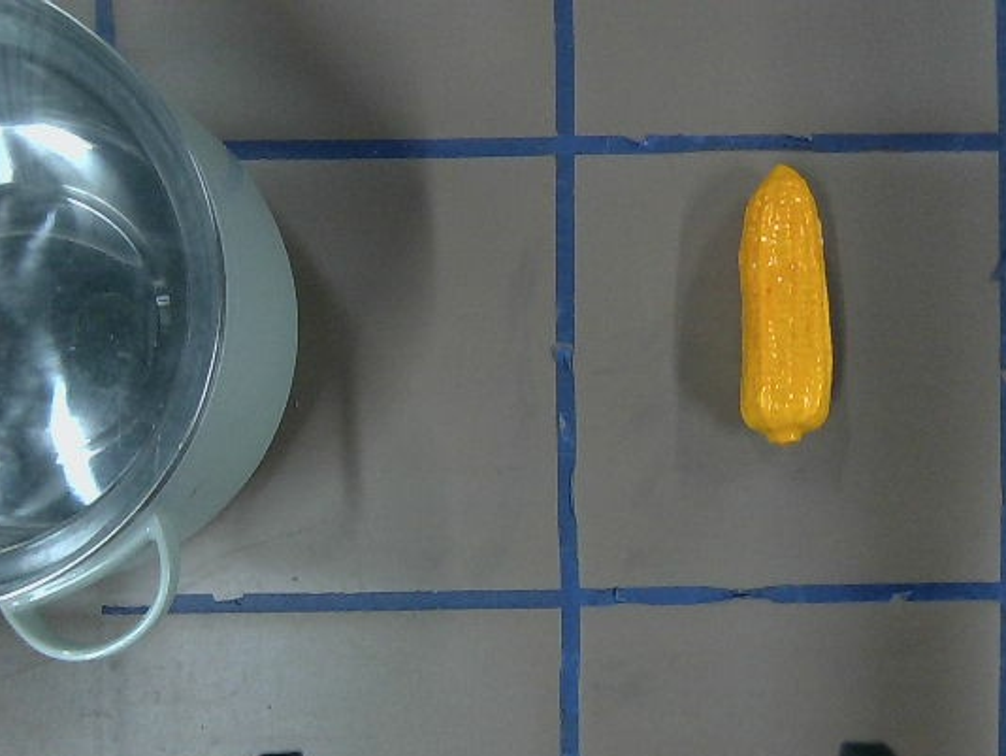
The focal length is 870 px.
Query: How far into the scene is the lid at pixel (59, 281), counting from the camera?
Result: Around 40.8 centimetres.
Query: How wide is the corn at pixel (784, 283) from the gripper's point of view?
Result: Around 4.0 centimetres.
Query: Check the length of the corn at pixel (784, 283).
Result: Around 13.9 centimetres.
